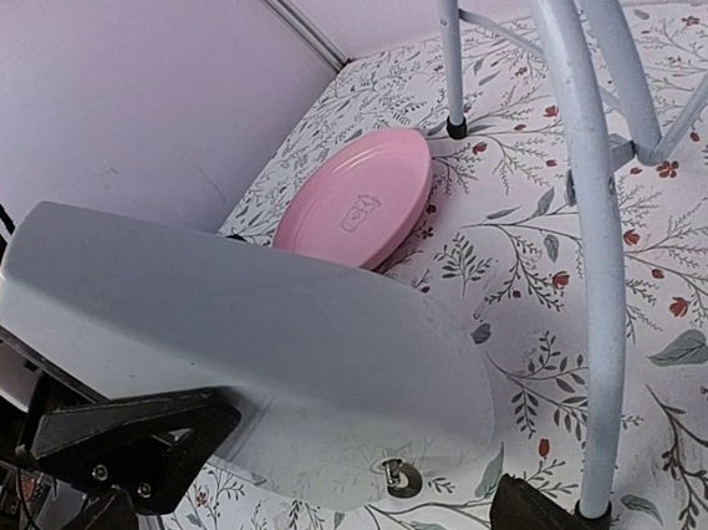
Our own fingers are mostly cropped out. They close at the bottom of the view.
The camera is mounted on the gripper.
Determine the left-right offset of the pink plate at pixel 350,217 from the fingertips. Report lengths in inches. Relative to the jaws, the side-to-side position of the pink plate at pixel 350,217 is 1.5 inches right.
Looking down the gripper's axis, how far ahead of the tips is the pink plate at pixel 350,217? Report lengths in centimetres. The approach-axis offset between the TCP and the pink plate at pixel 350,217 is 35.3 centimetres.
